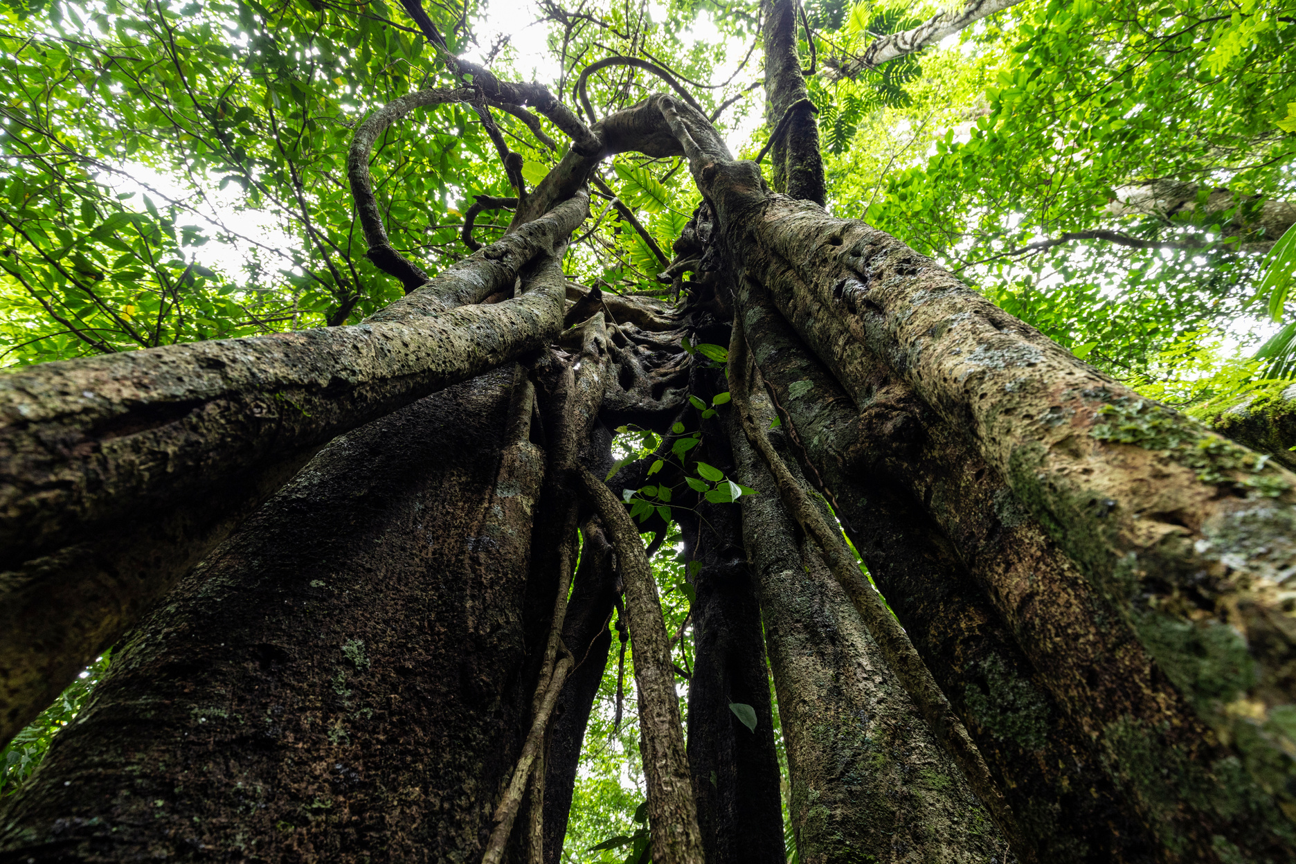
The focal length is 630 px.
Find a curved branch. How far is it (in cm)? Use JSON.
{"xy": [364, 179], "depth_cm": 295.9}
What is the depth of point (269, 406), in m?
1.485
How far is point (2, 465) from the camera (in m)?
1.035
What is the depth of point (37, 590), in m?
1.271
